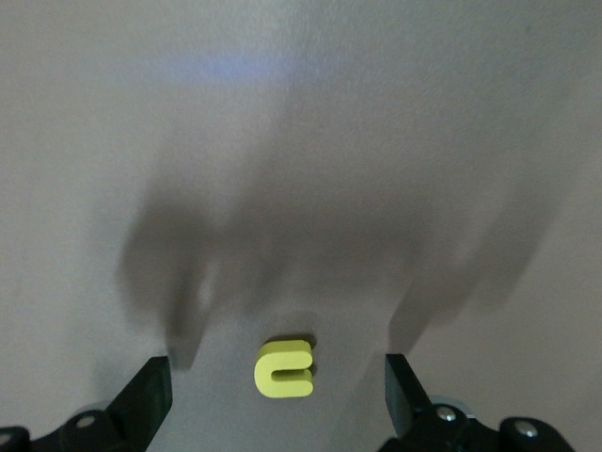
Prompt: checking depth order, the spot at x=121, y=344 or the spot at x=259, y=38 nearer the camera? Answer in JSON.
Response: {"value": "spot at x=259, y=38"}

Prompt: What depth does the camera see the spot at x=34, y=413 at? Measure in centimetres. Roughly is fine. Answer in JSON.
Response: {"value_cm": 16}

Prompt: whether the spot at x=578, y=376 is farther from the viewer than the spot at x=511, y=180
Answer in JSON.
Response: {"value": true}

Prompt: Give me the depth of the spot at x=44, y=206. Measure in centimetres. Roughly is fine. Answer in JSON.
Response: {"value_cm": 13}

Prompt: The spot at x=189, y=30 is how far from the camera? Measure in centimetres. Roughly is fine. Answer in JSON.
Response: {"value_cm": 12}

